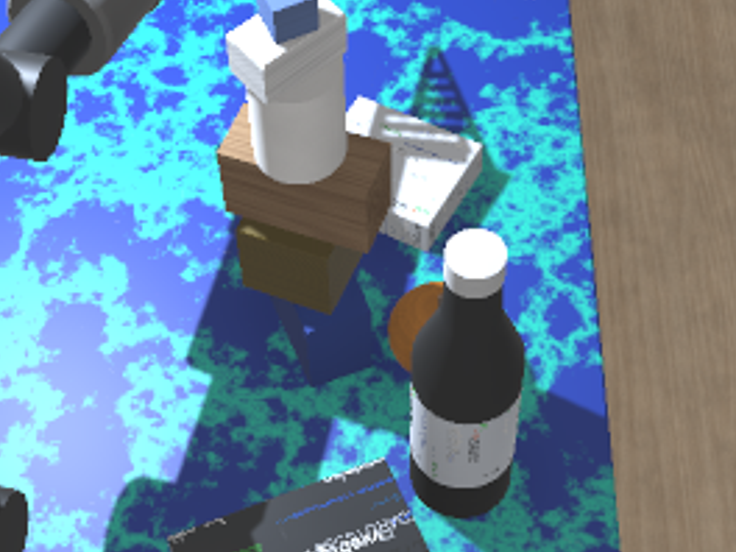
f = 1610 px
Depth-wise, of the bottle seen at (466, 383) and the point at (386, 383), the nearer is the bottle seen at (466, 383).
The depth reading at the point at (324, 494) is 90 cm.
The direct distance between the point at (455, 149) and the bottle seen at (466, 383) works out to 28 cm.
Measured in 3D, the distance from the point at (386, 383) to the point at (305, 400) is 5 cm.
